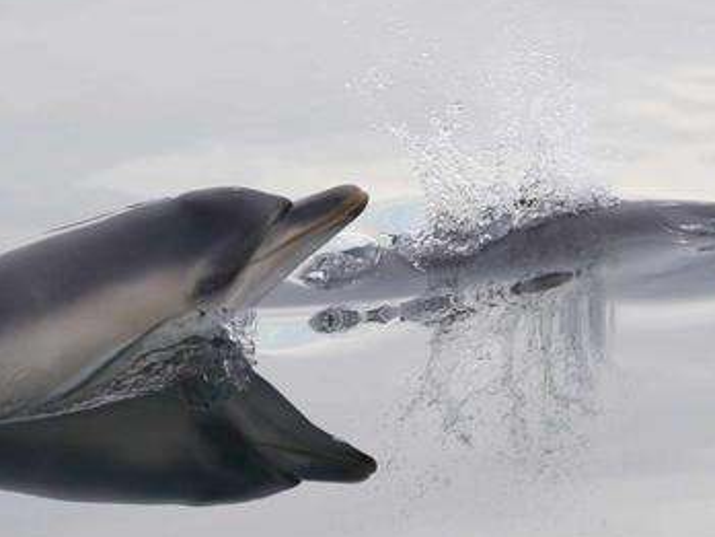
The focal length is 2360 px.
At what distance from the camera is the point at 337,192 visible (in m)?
9.46

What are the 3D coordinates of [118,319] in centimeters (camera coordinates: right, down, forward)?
(-93, 20, 920)

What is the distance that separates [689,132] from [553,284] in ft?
9.53

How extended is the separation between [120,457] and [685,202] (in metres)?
3.80

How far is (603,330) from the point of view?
999cm

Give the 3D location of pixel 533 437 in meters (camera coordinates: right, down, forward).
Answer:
(0.65, 0.62, 8.72)

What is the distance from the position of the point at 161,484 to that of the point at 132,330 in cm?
104

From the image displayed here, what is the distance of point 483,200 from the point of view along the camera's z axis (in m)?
11.6

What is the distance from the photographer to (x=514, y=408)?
9.05 metres

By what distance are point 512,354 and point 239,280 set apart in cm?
119

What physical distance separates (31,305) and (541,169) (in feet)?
11.6

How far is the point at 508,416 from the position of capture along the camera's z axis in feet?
29.4

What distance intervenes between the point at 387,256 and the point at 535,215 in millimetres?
786

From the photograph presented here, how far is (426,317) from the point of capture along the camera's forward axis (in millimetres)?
10277

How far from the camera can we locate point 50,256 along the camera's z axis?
30.2 ft

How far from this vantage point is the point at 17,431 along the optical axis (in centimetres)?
896

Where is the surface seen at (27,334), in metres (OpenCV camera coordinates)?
(-1.26, 0.25, 9.02)

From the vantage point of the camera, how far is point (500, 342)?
9877mm
